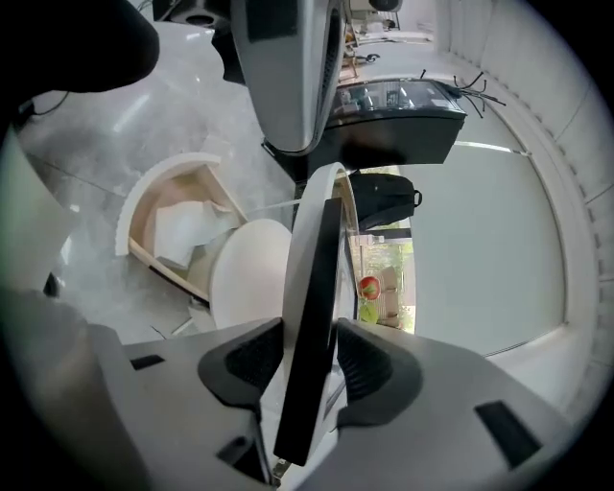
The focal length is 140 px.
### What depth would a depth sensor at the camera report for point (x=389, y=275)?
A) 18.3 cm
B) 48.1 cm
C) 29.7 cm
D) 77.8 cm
D

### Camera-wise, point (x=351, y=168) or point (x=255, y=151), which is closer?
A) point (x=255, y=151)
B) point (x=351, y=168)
A

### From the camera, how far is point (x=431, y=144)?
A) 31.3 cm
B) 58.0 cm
B

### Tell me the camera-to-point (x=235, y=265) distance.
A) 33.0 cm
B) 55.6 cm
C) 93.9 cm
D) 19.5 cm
A

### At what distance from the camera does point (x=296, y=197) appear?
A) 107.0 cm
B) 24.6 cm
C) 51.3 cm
A

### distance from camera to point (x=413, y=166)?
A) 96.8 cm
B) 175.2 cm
A

